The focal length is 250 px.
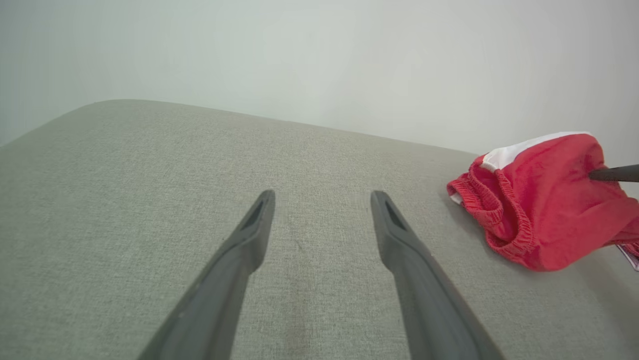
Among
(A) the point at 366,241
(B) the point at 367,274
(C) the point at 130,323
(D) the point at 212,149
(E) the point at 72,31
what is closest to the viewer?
(C) the point at 130,323

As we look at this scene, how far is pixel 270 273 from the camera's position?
0.599 ft

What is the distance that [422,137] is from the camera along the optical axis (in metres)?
0.669

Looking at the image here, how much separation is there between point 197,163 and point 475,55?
2.104 ft

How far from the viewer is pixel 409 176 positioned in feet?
1.100

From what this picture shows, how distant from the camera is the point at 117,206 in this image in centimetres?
20.3

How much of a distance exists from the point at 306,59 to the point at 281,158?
1.093 feet

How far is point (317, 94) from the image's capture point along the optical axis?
0.584 meters

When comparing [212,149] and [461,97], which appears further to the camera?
[461,97]

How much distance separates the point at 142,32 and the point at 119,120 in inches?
11.47

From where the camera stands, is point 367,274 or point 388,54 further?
point 388,54

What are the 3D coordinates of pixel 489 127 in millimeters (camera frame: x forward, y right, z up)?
(666, 474, 131)

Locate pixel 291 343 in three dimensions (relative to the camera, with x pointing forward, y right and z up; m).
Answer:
(0.153, -0.017, -0.108)

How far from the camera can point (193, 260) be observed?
0.179 meters

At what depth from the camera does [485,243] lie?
0.839 feet

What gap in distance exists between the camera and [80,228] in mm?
181

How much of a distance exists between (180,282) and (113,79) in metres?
0.593

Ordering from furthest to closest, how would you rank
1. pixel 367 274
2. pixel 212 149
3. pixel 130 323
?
pixel 212 149 > pixel 367 274 > pixel 130 323

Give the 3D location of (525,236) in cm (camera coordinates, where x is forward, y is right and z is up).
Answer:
(23.1, 20.1, -6.1)

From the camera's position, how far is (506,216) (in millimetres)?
248

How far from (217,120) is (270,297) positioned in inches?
11.33

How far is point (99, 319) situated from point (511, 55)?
824 millimetres

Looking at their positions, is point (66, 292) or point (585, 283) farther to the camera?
point (585, 283)
